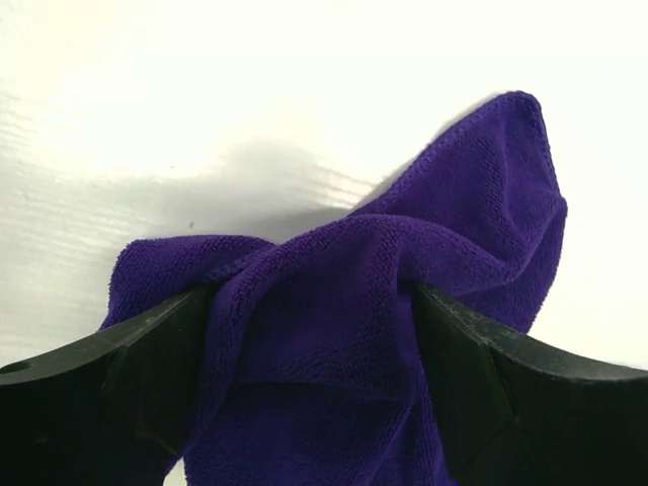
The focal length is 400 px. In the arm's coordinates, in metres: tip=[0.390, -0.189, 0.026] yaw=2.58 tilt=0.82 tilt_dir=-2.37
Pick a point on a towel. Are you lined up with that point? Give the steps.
Towel: pixel (334, 334)
Where the gripper would land, going straight down: (311, 291)
Gap right in the image: about 0.005 m
Gap up in the image: about -0.012 m
Image right, in the arm's axes = (cos(yaw), sin(yaw)) = (cos(2.58), sin(2.58)) = (-0.846, 0.533)
Image up, in the arm's axes = (-sin(yaw), cos(yaw)) = (-0.533, -0.846)
Move = gap right * image right + gap up * image up = 0.005 * (-0.846, 0.533) + (-0.012) * (-0.533, -0.846) = (0.002, 0.013) m
Target = tip + move = (0.390, -0.189) + (0.002, 0.013) = (0.392, -0.176) m
Distance to move = sqrt(0.002^2 + 0.013^2) = 0.013 m
Lined up (within 0.02 m)? 0.013 < 0.02, so yes
